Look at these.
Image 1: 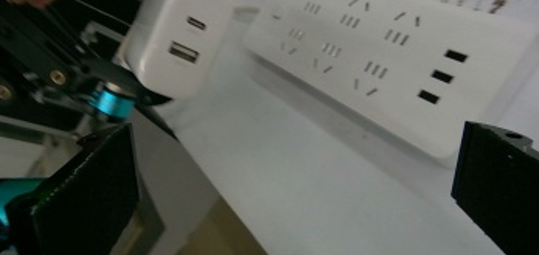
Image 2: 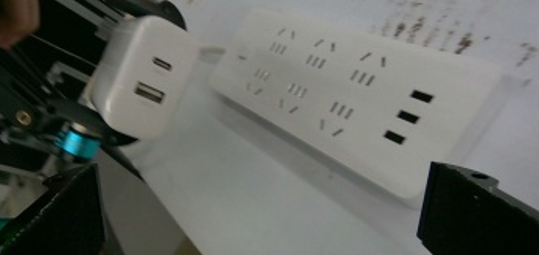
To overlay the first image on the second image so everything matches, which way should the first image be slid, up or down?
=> down
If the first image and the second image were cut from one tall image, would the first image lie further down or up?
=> down
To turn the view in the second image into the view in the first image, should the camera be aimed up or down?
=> down
